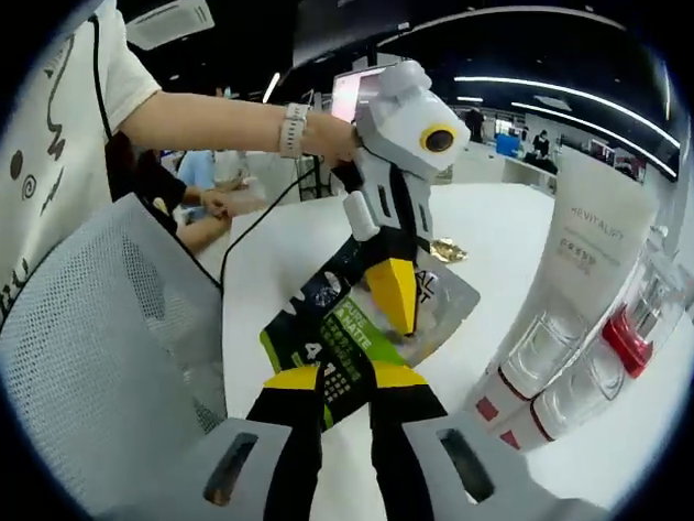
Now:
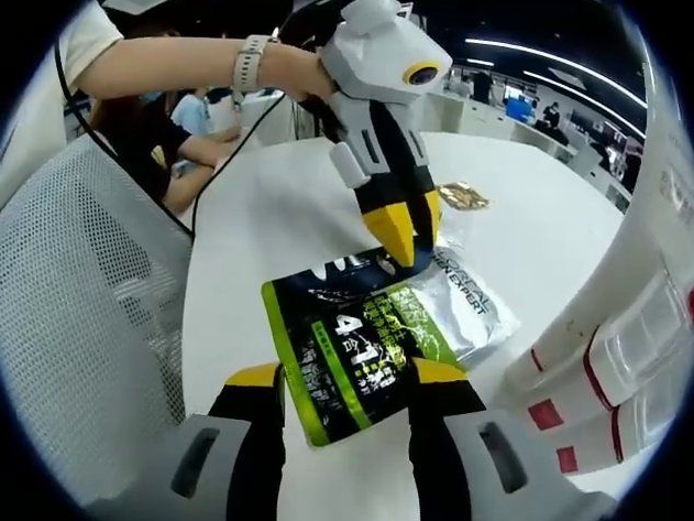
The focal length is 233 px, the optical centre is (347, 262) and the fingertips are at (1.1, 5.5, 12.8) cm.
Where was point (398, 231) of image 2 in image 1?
[399, 287]
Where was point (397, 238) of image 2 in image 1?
[397, 294]
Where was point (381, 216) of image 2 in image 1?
[383, 270]
